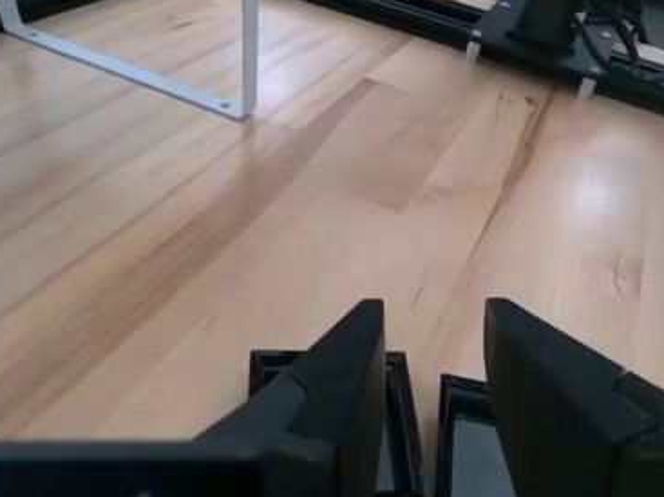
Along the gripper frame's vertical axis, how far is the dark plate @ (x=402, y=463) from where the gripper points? 9.6 cm down
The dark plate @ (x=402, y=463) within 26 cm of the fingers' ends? yep
